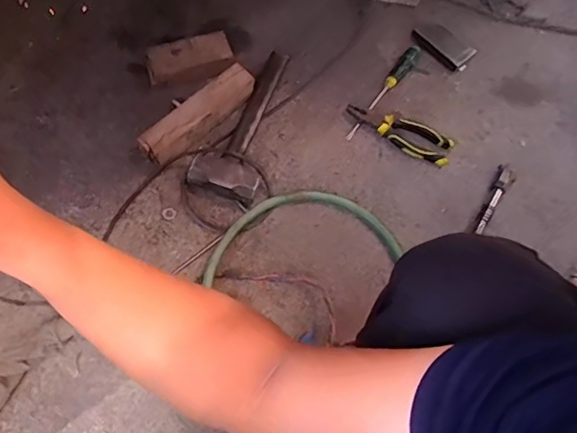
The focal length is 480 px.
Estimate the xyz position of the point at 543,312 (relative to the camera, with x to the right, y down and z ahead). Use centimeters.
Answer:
(17.6, 6.7, 36.0)

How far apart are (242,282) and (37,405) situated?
0.339 m

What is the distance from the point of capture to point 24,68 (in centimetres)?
85.2

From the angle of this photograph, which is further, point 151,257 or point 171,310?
point 151,257

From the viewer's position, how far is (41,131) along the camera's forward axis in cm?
80.7

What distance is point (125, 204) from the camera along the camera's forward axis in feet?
2.548

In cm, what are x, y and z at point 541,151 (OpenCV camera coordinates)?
(44.8, -11.7, 91.9)

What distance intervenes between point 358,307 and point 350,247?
0.099 metres

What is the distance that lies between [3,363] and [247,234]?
0.398 m

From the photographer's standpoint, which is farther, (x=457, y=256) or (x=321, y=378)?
(x=457, y=256)

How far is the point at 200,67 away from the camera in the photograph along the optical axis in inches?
33.43

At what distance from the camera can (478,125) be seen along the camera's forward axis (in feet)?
3.054

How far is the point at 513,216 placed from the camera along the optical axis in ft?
2.827

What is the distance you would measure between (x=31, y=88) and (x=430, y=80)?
0.750 metres

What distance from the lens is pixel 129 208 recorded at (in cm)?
77.5

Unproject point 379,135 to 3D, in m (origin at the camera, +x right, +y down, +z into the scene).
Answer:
(0.160, -0.145, 0.886)

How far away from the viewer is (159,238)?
0.765 meters

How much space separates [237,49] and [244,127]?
18.6cm

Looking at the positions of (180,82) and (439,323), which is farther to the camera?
(180,82)

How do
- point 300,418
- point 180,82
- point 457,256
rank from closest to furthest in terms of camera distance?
1. point 300,418
2. point 457,256
3. point 180,82

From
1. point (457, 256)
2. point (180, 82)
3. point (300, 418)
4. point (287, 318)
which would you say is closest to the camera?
point (300, 418)

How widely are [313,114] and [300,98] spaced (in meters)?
0.040

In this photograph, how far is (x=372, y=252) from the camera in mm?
807
